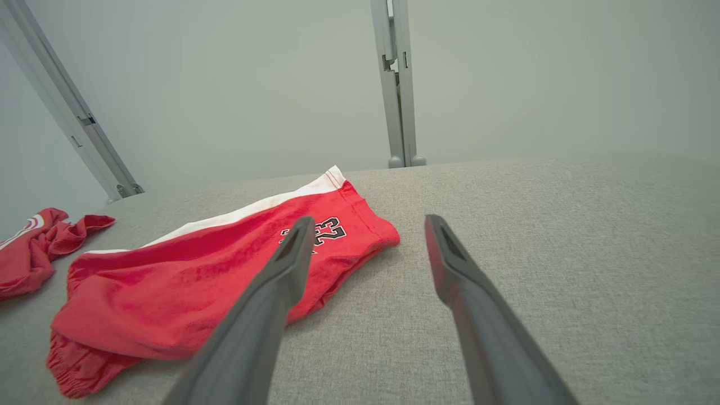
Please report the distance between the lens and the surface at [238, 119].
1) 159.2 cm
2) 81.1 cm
2
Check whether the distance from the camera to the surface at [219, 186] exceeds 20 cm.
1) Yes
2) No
1
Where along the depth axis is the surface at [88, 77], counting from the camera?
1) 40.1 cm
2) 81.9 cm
2
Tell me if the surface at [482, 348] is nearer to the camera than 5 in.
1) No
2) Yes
2
